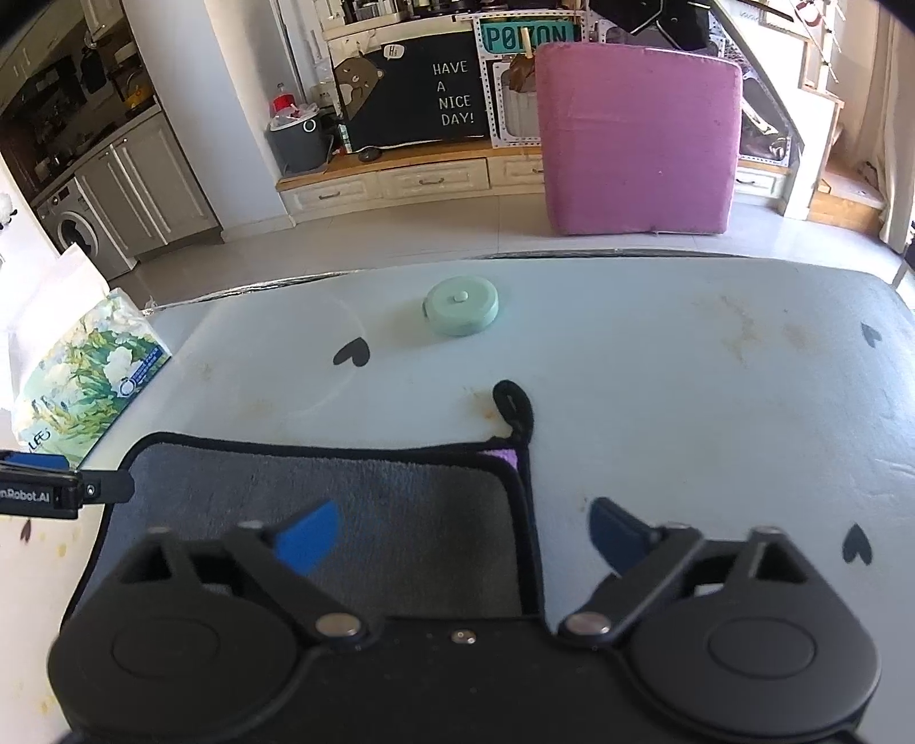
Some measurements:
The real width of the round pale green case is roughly 52 mm.
